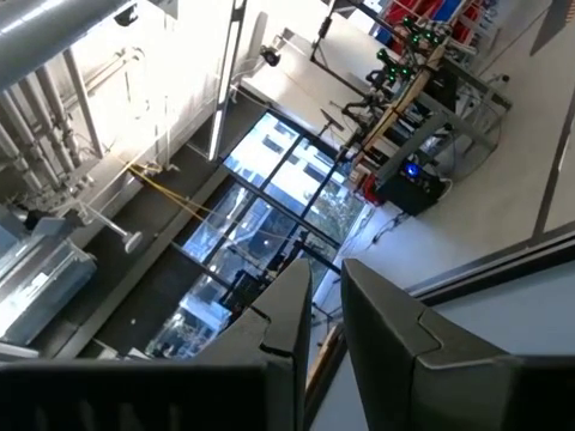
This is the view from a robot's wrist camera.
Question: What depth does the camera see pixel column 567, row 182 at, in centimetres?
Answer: 191.0 cm

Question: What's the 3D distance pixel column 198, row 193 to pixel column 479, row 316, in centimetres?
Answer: 437.8 cm

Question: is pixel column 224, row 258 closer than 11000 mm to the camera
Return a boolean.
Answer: true

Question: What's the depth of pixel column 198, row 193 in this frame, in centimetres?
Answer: 463.3 cm

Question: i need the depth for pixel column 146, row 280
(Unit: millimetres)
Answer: 4354 mm

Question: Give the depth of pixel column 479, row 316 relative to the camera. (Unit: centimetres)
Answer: 46.3 cm

